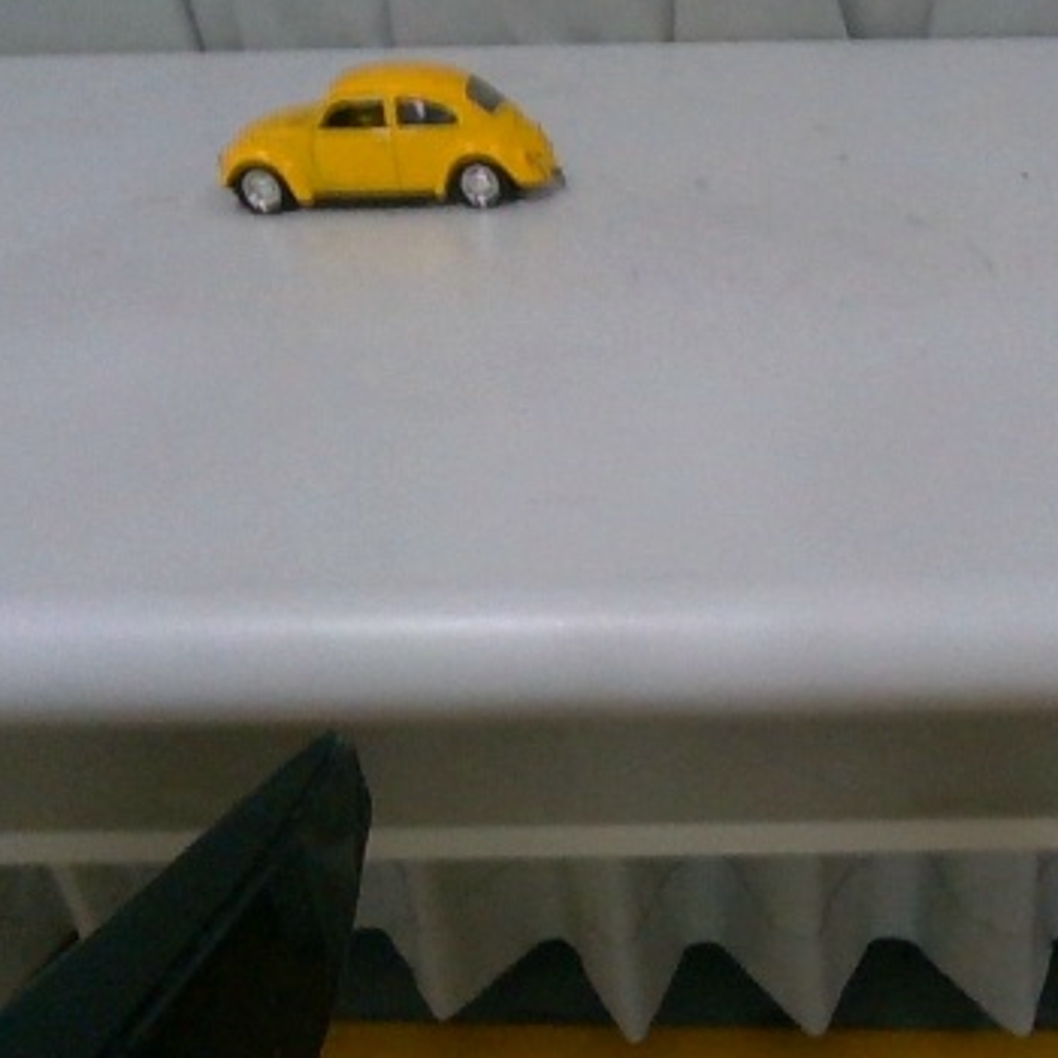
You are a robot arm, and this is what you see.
is the toy thinner than 13 cm across Answer: yes
Give me a length estimate for the toy. Measure in cm. A rough figure will do. Digits only. Answer: 12
Depth to the toy, please. Measure in cm. A rough figure will do. Digits only. Answer: 45
